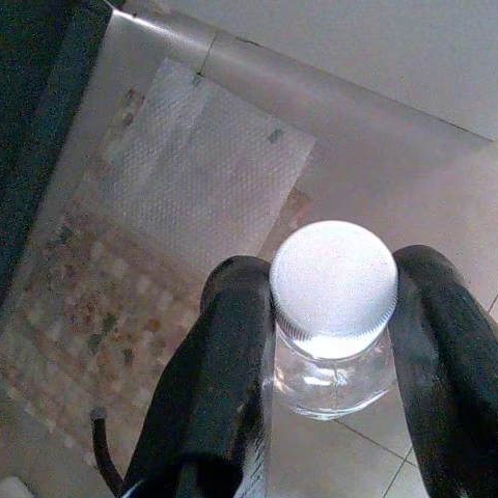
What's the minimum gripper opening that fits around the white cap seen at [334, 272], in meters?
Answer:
0.026 meters
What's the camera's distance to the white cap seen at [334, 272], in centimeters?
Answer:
9.0 centimeters
